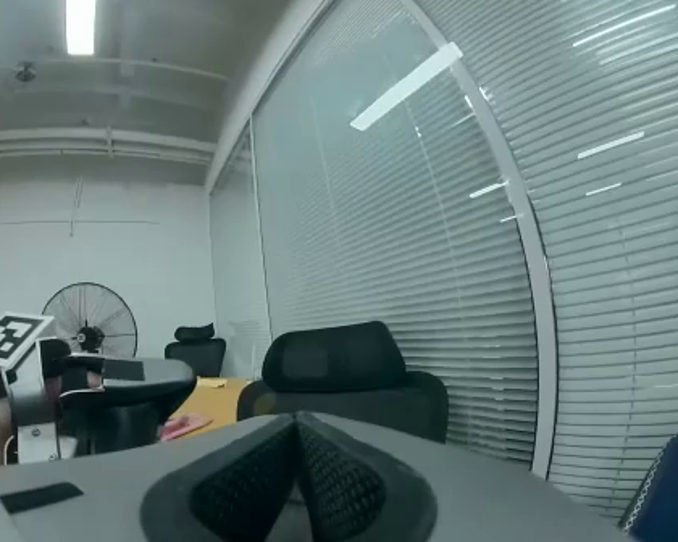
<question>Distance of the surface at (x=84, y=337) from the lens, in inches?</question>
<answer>Roughly 41.4 inches from the viewpoint.</answer>
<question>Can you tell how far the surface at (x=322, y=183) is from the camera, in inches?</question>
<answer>Looks like 35.1 inches.</answer>
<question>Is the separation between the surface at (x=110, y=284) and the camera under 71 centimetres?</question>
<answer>No</answer>
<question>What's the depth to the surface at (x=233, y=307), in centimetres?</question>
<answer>About 156.5 centimetres.</answer>
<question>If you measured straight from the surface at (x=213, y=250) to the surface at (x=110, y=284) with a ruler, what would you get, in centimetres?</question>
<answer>Best guess: 97.2 centimetres.</answer>
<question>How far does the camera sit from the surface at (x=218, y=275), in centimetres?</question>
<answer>Its depth is about 183.1 centimetres.</answer>
